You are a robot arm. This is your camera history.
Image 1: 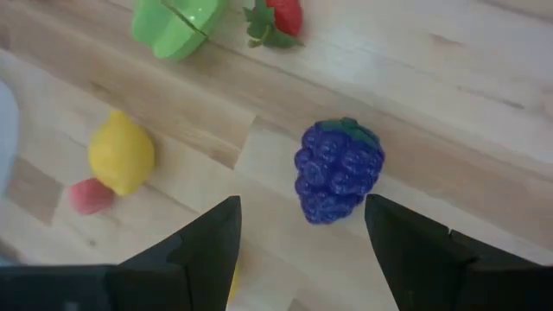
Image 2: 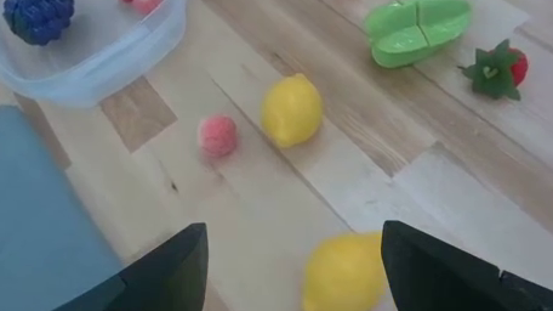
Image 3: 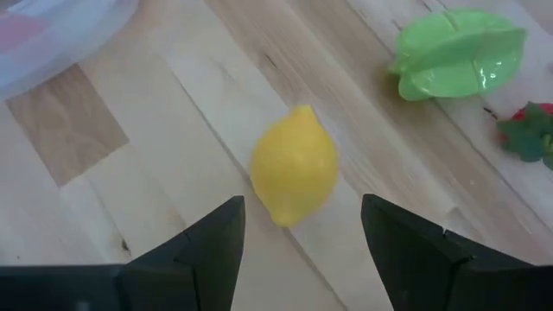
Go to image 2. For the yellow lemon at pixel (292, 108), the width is 4.5 centimeters.
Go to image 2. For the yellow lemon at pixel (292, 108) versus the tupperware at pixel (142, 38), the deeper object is the tupperware.
